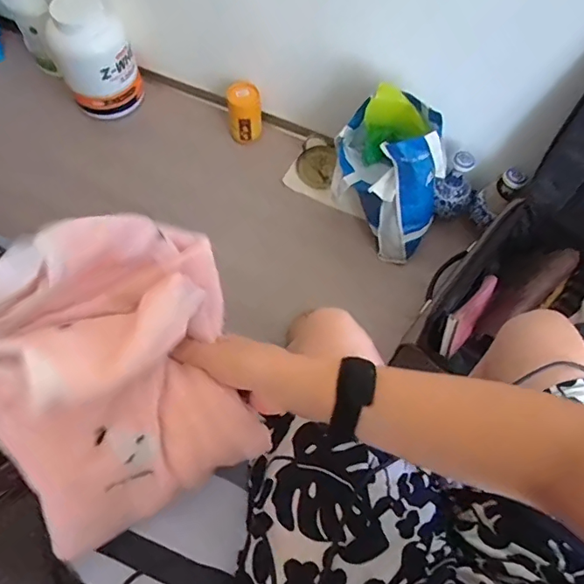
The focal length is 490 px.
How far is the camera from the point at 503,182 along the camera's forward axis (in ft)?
3.652

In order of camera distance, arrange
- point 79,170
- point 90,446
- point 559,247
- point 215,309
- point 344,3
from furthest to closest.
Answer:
1. point 344,3
2. point 79,170
3. point 559,247
4. point 215,309
5. point 90,446

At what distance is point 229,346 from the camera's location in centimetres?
42.0

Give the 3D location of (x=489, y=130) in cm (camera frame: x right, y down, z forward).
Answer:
(56.7, -46.2, 141.4)

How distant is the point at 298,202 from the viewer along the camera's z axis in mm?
1241

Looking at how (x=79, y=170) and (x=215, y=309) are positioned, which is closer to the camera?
(x=215, y=309)

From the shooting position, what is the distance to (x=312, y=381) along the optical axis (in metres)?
0.385

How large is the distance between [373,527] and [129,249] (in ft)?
1.097

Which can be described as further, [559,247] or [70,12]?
[70,12]

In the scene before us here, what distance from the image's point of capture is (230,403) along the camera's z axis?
1.373 ft

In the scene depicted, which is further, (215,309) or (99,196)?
(99,196)

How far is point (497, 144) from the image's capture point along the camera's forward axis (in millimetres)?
1433

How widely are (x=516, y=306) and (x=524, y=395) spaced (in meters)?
0.772

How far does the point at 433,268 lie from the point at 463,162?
250 millimetres

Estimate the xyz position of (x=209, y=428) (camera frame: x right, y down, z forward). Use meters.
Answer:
(-0.071, 0.118, 0.414)

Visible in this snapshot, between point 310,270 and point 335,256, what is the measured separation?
73 millimetres

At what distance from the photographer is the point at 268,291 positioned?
127.7 cm

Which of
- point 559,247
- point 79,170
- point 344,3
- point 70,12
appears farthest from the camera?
point 344,3

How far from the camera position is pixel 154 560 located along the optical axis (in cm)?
45.9

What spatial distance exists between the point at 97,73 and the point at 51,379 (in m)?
1.114

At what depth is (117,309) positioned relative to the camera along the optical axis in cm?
44.7

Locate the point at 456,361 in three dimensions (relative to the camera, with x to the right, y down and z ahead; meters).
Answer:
(0.353, 0.150, 1.035)

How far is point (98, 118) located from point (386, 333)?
992 millimetres
